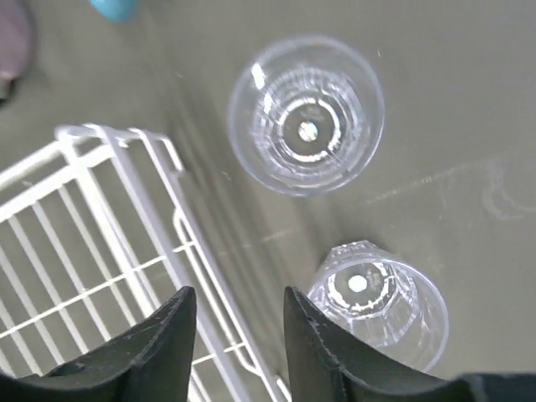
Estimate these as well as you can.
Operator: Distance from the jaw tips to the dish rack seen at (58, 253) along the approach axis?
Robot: 137 mm.
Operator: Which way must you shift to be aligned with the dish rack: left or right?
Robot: Left.
